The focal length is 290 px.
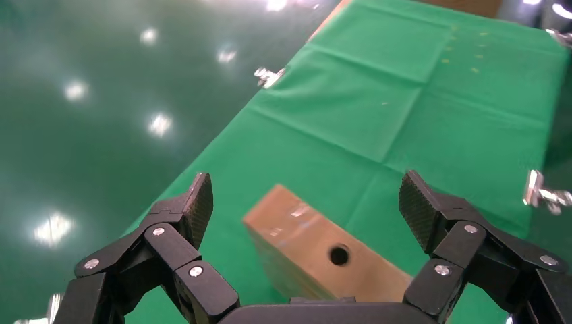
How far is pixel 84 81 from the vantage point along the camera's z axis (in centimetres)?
68.3

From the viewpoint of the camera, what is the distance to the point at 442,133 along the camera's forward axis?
1.995ft

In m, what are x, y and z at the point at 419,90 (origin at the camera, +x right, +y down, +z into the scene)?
(0.305, -0.172, 0.673)

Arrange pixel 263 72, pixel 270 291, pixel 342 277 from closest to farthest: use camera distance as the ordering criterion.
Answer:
1. pixel 342 277
2. pixel 270 291
3. pixel 263 72

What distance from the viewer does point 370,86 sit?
0.68m

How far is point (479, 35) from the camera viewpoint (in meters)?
0.78

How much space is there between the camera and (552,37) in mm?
765

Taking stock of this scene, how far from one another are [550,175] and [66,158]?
3.067 feet

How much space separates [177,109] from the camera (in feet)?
2.10

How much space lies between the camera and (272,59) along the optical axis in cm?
72.7

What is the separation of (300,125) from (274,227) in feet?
1.21

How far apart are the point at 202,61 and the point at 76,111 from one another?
29.9 cm

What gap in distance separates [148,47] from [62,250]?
0.52m

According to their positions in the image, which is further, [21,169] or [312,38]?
[312,38]

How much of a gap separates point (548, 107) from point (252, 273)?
2.347ft

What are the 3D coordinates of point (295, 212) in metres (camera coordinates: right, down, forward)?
(0.009, 0.046, 0.287)

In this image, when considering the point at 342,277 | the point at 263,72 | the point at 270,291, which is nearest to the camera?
the point at 342,277

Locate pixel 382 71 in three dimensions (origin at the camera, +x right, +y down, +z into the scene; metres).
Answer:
(0.232, -0.227, 0.707)

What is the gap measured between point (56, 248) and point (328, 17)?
2.689 feet

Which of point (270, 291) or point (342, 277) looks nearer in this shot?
point (342, 277)

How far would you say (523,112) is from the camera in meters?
0.63

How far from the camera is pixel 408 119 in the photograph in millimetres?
631

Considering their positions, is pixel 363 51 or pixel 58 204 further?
pixel 363 51
